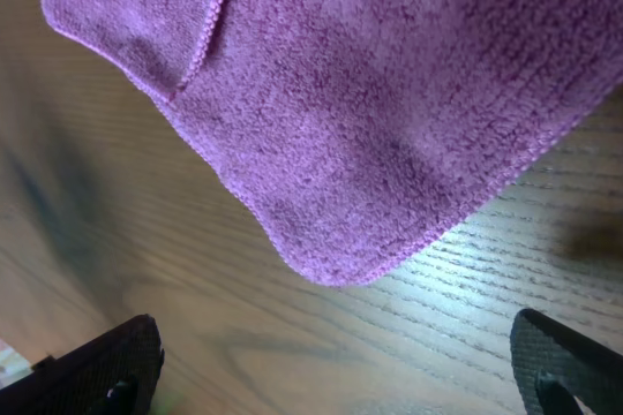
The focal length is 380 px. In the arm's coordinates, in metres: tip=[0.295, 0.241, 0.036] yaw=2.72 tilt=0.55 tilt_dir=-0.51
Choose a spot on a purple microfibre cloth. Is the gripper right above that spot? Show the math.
Purple microfibre cloth: pixel (366, 111)
Going straight down, the gripper lands at: (392, 268)
Offset right in the image ≈ -0.012 m
Offset up in the image ≈ 0.052 m
Image right, in the arm's axes = (cos(yaw), sin(yaw)) = (cos(2.72), sin(2.72)) = (-0.912, 0.409)
Image up, in the arm's axes = (-sin(yaw), cos(yaw)) = (-0.409, -0.912)
Move = offset right × image right + offset up × image up = -0.012 × (-0.912, 0.409) + 0.052 × (-0.409, -0.912) = (-0.010, -0.052) m
Target = tip + move = (0.295, 0.241) + (-0.010, -0.052) = (0.285, 0.189) m
Distance to move = √((-0.010)² + (-0.052)²) = 0.053 m
Lined up (within 0.02 m)? 0.053 ≥ 0.02, so no
